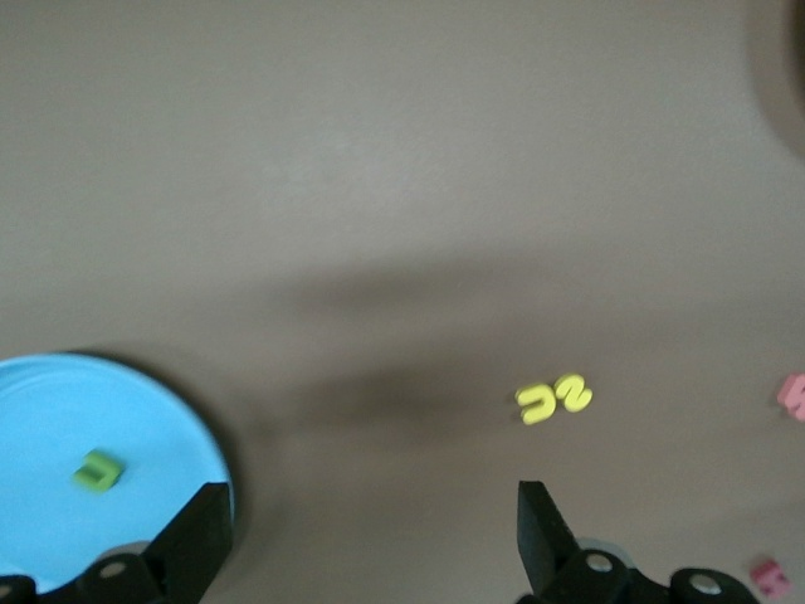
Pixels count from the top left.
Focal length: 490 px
Q1. Operator check: the blue plate @ <68, 405> left or right of TCP?
Options: right | left
A1. left

Q2. How much does the wrist need to advance for the fingertips to be even with the blue plate @ <68, 405>?
Options: 0.271 meters | 0.999 meters | 0.520 meters | 0.141 meters
A2. 0.141 meters

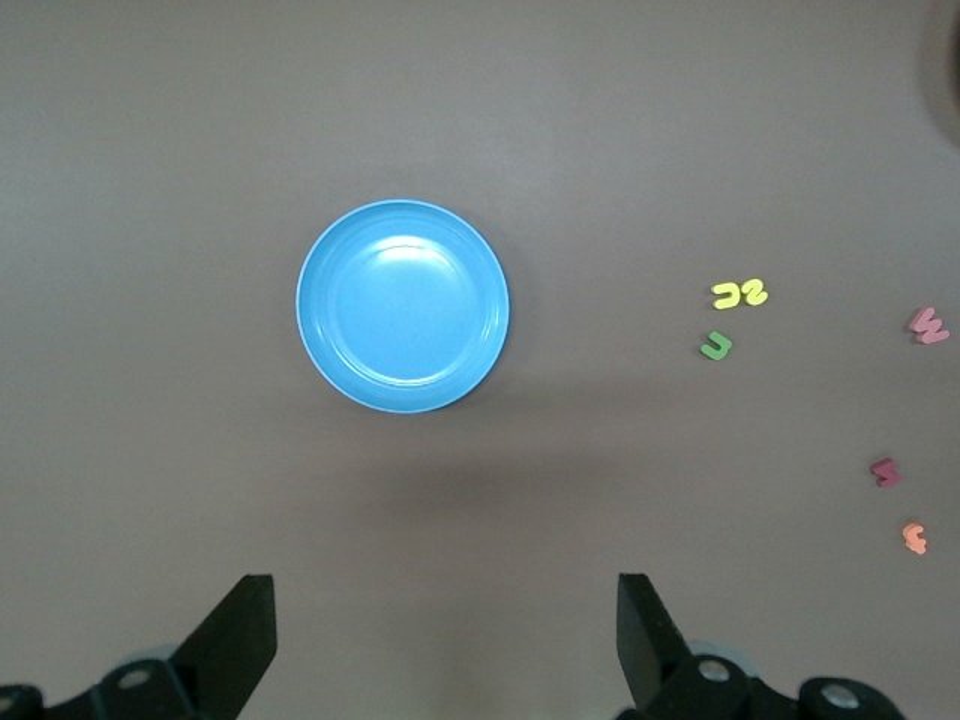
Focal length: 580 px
Q3. Operator check: the blue plate @ <401, 288> left or right of TCP?
Options: left | right
A3. left

Q4. How much does the wrist need to advance for the fingertips to be even with the blue plate @ <401, 288>?
Options: 0.398 meters | 0.232 meters
A4. 0.398 meters

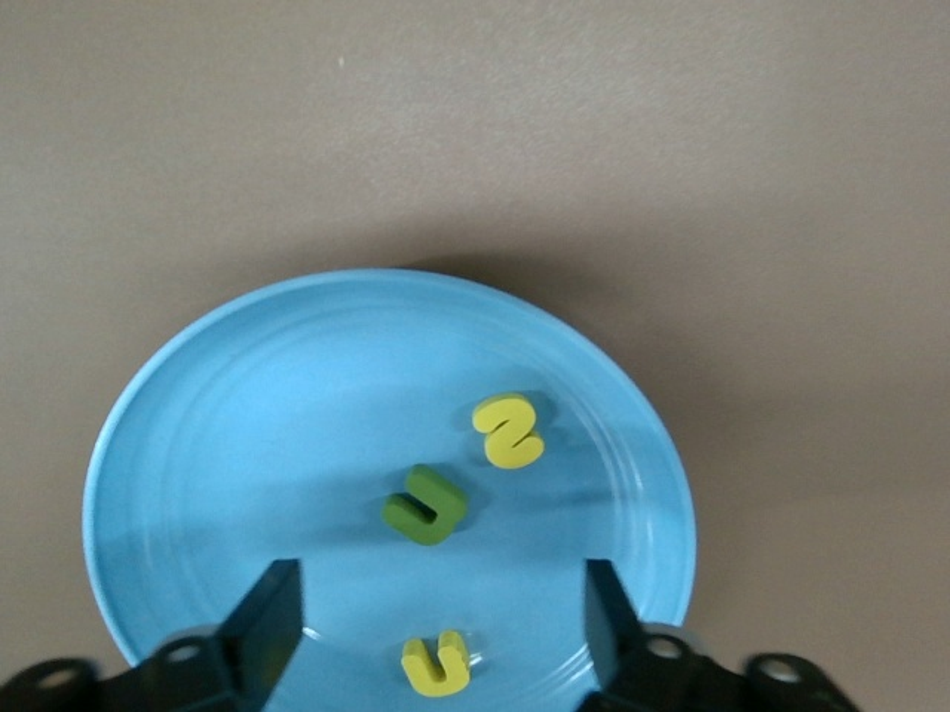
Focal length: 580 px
Q5. Operator check: the blue plate @ <259, 444> left or right of TCP?
Options: left | right
A5. left

Q6. How much does the wrist need to advance for the fingertips to be even with the blue plate @ <259, 444>?
Options: 0.315 meters | 0.144 meters | 0.030 meters | 0.066 meters
A6. 0.030 meters

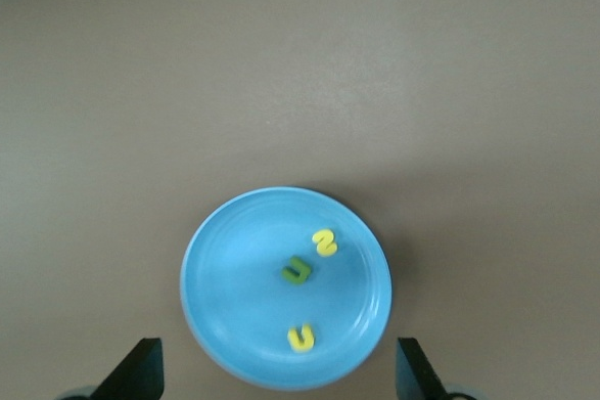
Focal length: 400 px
Q7. Operator check: the blue plate @ <242, 307> left or right of TCP?
Options: right | left
A7. left

Q8. How much does the wrist need to advance for the fingertips to be even with the blue plate @ <242, 307>?
Options: 0.223 meters | 0.485 meters
A8. 0.223 meters

